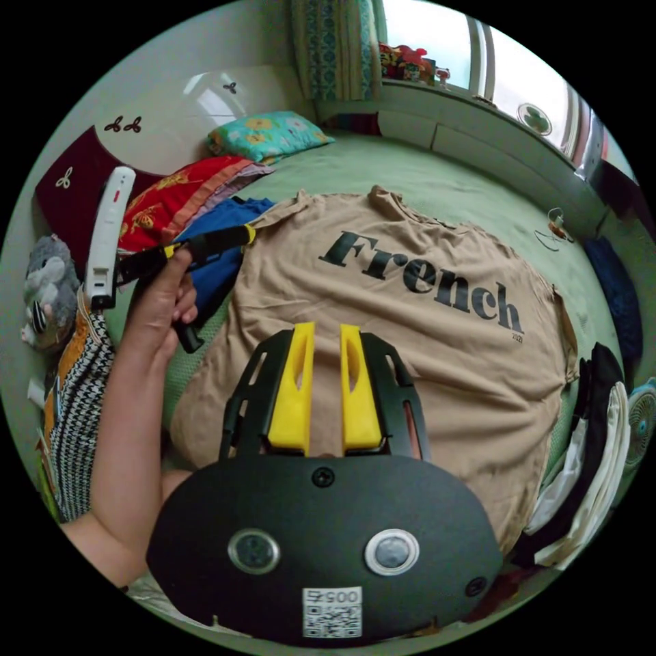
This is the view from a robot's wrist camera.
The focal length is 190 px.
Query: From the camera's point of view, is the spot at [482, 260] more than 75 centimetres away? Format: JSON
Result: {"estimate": false}
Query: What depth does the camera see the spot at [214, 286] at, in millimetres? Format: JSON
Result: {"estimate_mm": 287}
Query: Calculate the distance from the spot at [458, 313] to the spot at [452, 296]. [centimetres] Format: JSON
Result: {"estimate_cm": 3.2}
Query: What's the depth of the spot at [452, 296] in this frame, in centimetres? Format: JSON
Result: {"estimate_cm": 28.2}
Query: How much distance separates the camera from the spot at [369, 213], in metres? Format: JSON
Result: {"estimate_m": 0.373}
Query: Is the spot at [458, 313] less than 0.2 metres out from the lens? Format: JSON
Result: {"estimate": false}
